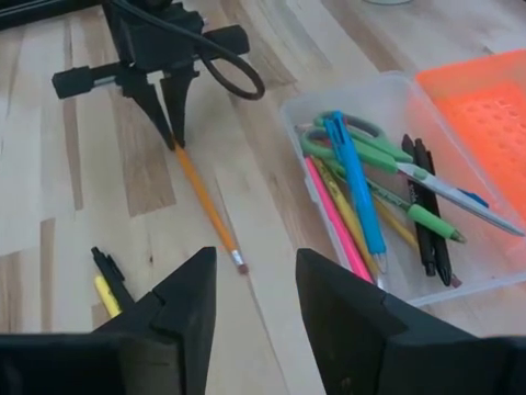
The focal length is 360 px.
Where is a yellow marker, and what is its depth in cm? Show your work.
Location: (343, 204)
Edge pixels: (320, 160), (379, 275)
Apparent span = √((379 − 320)² + (275 − 160)²) = 129 px
Real span ≈ 11.2 cm
Distance = focal length × real span ÷ apparent span = 360 × 11.2 ÷ 129 = 31.3 cm
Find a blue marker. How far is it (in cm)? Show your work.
Location: (335, 126)
Edge pixels: (332, 114), (386, 268)
Apparent span = √((386 − 332)² + (268 − 114)²) = 163 px
Real span ≈ 14.0 cm
Distance = focal length × real span ÷ apparent span = 360 × 14.0 ÷ 163 = 30.9 cm
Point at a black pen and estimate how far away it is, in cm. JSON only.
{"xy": [423, 232], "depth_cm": 27.6}
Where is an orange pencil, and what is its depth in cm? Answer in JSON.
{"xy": [190, 170], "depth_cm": 36.1}
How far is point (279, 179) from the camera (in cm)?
34.5
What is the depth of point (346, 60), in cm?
42.5
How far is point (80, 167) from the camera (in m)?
0.379
